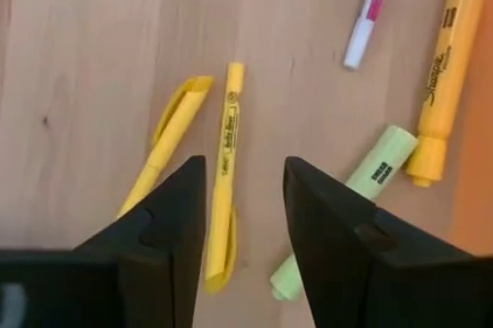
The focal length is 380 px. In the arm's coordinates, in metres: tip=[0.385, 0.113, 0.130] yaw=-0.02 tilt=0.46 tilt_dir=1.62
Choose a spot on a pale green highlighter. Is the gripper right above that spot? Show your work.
Pale green highlighter: at (382, 162)
Where the gripper would land: (238, 167)
Gap right in the image ≈ 0.081 m
Gap up in the image ≈ 0.004 m
Image right, in the arm's axes = (cos(yaw), sin(yaw)) = (cos(-0.02), sin(-0.02)) = (1.000, -0.020)
Image up, in the arm's axes = (-sin(yaw), cos(yaw)) = (0.020, 1.000)
Move = gap right × image right + gap up × image up = 0.081 × (1.000, -0.020) + 0.004 × (0.020, 1.000) = (0.081, 0.002) m
New position = tip + move = (0.385, 0.113) + (0.081, 0.002) = (0.466, 0.115) m
Distance to move = √(0.081² + 0.002²) = 0.081 m
Lined up (within 0.02 m)? 0.081 ≥ 0.02, so no
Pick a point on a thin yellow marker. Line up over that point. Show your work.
Thin yellow marker: at (223, 160)
Where the gripper would land: (238, 167)
Gap right in the image ≈ -0.008 m
Gap up in the image ≈ 0.004 m
Image right, in the arm's axes = (cos(yaw), sin(yaw)) = (cos(-0.02), sin(-0.02)) = (1.000, -0.020)
Image up, in the arm's axes = (-sin(yaw), cos(yaw)) = (0.020, 1.000)
Move = gap right × image right + gap up × image up = -0.008 × (1.000, -0.020) + 0.004 × (0.020, 1.000) = (-0.008, 0.004) m
New position = tip + move = (0.385, 0.113) + (-0.008, 0.004) = (0.377, 0.117) m
Distance to move = √((-0.008)² + 0.004²) = 0.009 m
Lined up before the move (within 0.02 m)? 0.009 < 0.02, so yes
